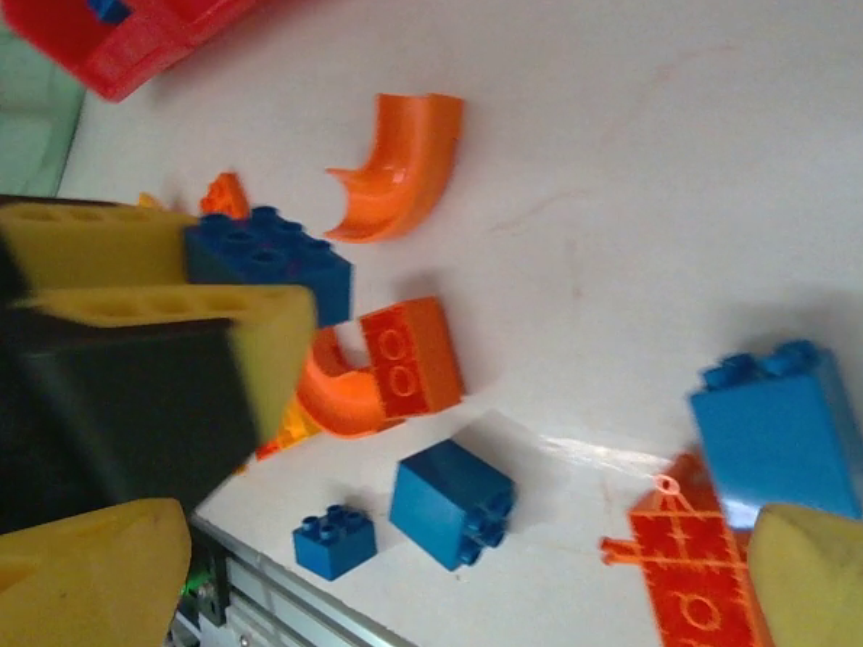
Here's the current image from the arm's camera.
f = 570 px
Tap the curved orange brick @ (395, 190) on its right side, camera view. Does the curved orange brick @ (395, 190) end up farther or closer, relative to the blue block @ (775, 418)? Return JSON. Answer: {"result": "farther"}
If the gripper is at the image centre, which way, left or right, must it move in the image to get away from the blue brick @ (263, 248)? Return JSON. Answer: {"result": "right"}
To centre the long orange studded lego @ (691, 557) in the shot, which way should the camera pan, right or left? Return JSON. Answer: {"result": "right"}
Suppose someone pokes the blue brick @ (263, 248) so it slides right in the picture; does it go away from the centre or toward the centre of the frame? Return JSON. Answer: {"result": "toward the centre"}
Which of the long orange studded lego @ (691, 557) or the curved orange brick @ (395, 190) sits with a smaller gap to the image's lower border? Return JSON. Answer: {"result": "the long orange studded lego"}
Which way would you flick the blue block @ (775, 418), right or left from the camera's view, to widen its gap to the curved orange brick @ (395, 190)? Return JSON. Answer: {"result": "right"}
